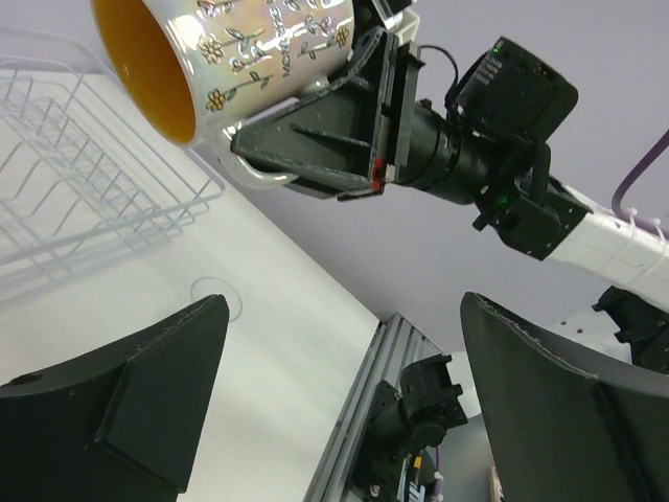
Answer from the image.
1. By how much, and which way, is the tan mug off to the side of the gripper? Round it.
left 6 centimetres
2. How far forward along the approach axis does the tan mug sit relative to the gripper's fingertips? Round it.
10 centimetres
